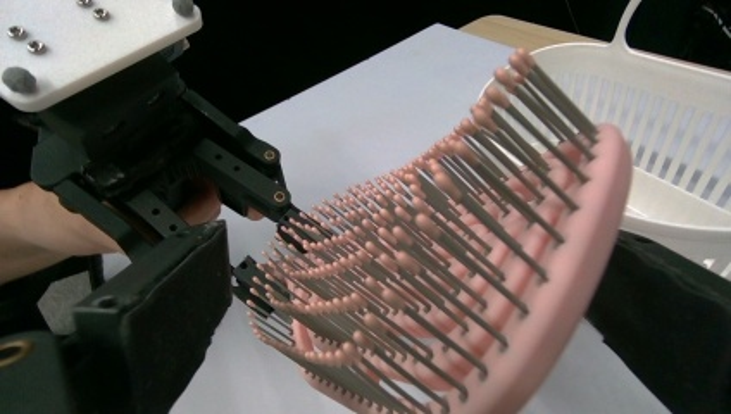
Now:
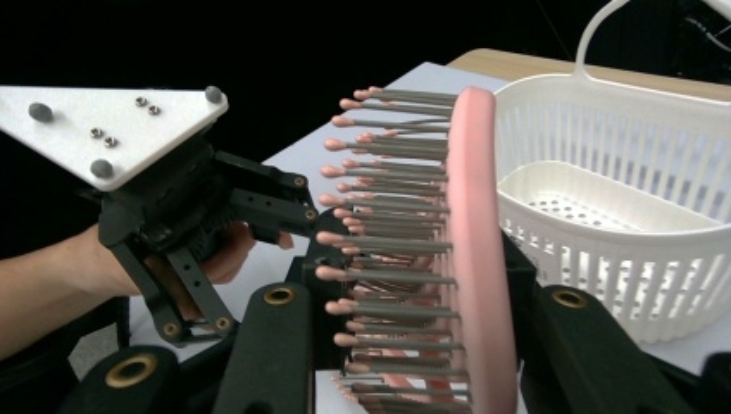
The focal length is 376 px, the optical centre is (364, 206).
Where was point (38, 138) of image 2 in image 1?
out of view
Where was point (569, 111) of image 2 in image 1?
[598, 86]
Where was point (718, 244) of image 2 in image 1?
out of view
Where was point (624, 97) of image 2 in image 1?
[665, 75]
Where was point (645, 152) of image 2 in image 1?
[675, 138]
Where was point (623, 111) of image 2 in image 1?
[659, 91]
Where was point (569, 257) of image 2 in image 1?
hidden
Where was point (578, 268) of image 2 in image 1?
hidden
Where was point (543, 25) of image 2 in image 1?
out of view
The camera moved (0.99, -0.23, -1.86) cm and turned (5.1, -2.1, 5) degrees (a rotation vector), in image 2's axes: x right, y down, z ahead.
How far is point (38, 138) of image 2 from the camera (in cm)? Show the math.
Match in image 1: out of view, so can't triangulate
Depth ≈ 14.6 cm
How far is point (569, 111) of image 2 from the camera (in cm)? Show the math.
Match in image 1: (598, 86)
Lens distortion: small
Without the rotation = (598, 86) rotated by (-5.1, 2.1, -5) degrees = (601, 99)
Shift in x = 601 − 569 = 32 px
Pixels from centre = 601 − 364 = 237 px
Depth = (focal length × move right − pixels from centre × move ahead) / shift = (376 × 0.99 − 237 × (-1.86)) / 32 = (372.24 − (-440.82)) / 32 = 813.06 / 32 = 25.4 cm
